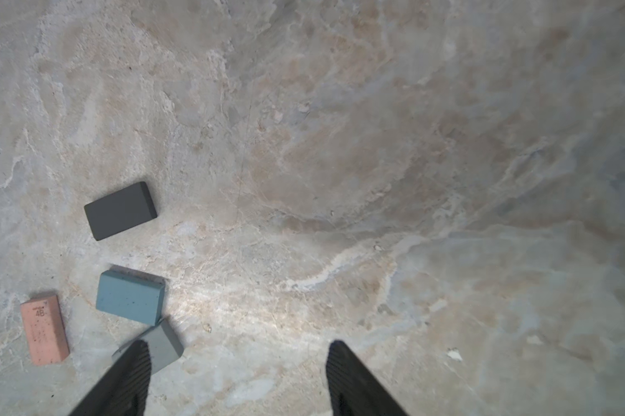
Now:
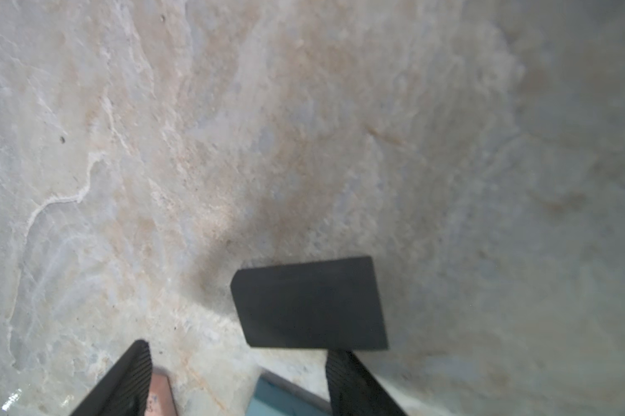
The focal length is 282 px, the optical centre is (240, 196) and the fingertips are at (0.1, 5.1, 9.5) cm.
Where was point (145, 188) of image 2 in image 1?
[44, 171]
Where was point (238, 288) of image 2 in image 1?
[89, 209]
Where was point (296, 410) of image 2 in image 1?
[124, 276]
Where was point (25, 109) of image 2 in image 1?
out of view
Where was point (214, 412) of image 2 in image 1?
[86, 311]
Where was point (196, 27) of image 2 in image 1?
[67, 96]
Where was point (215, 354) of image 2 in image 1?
[84, 265]
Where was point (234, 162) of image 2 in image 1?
[86, 150]
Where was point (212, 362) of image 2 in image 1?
[83, 272]
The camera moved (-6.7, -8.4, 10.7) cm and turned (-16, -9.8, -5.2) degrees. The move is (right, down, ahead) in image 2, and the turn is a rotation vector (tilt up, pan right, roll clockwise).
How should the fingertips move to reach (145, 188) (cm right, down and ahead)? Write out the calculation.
Same point in image 1: (44, 171)
Lens distortion: small
With the camera's turn undone = (44, 171) rotated by (16, 9.8, 5.2) degrees = (104, 78)
Parallax in y = 78 - 188 = -110 px
Pixels from centre = 78 - 196 = -118 px
Depth = (focal length × move down - pixels from centre × move ahead) / parallax = (282 × (-8.4) - (-118) × 10.7) / (-110) = (-2368.8 - (-1262.6)) / (-110) = -1106.2 / (-110) = 10.1 cm
Right of the camera = (x - centre x) × depth / focal length = (145 - 240) × 10.1 / 282 = -3.4 cm
Down from the camera = (y - centre y) × depth / focal length = (188 - 196) × 10.1 / 282 = -0.3 cm
From the fingertips = (right, down, depth) - fingertips = (-3.4, -0.3, 10.1) - (0.1, 5.1, 9.5) = (-3.5, -5.4, 0.6) cm
Is that point where the fingertips would close? no
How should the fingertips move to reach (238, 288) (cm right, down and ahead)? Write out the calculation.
Same point in image 1: (89, 209)
Lens distortion: small
With the camera's turn undone = (89, 209) rotated by (16, 9.8, 5.2) degrees = (146, 120)
Parallax in y = 120 - 288 = -168 px
Pixels from centre = 120 - 196 = -76 px
Depth = (focal length × move down - pixels from centre × move ahead) / parallax = (282 × (-8.4) - (-76) × 10.7) / (-168) = (-2368.8 - (-813.2)) / (-168) = -1555.6 / (-168) = 9.3 cm
Right of the camera ≈ -0.1 cm
Down from the camera ≈ 2.8 cm
From the fingertips = (right, down, depth) - fingertips = (-0.1, 2.8, 9.3) - (0.1, 5.1, 9.5) = (-0.2, -2.3, -0.2) cm
Is that point where the fingertips would close? no
